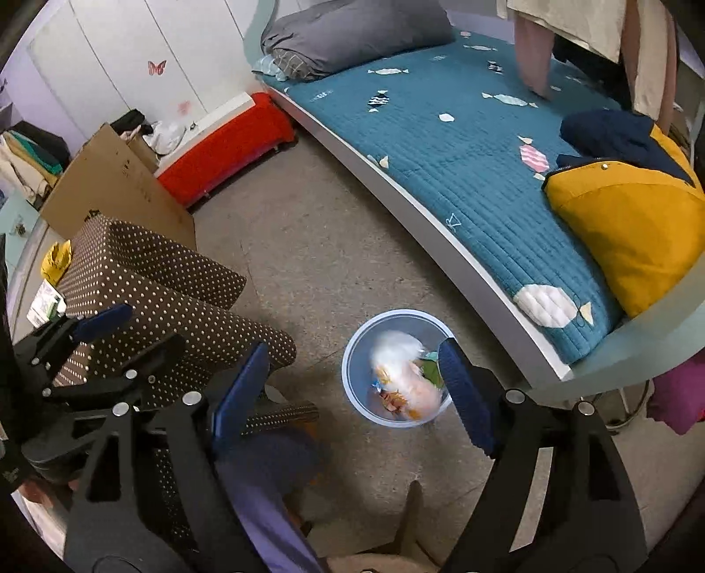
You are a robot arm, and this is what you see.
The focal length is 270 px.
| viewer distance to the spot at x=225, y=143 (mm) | 1232 |
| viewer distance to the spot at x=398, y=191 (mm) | 554 |
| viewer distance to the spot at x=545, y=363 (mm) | 328 |
